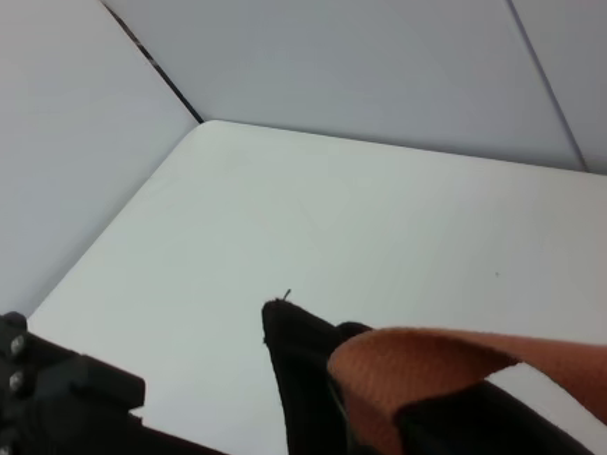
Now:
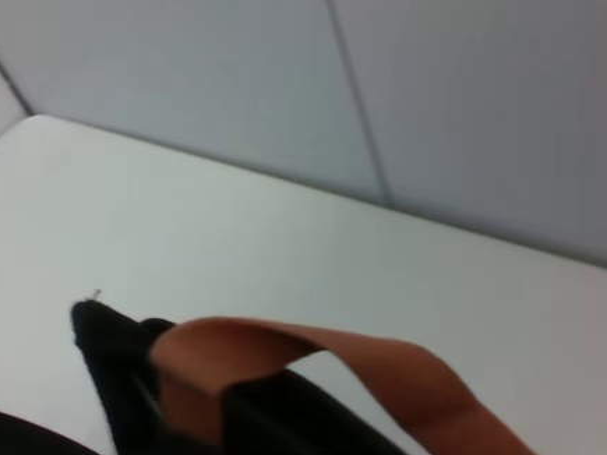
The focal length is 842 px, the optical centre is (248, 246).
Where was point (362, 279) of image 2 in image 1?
[558, 254]
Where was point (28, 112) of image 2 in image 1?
[198, 120]
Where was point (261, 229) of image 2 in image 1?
[441, 211]
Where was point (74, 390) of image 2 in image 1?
[263, 391]
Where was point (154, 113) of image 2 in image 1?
[318, 104]
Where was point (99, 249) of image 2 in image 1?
[276, 247]
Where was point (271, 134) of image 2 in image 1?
[442, 109]
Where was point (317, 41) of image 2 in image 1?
[480, 1]
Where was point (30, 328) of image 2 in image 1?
[216, 332]
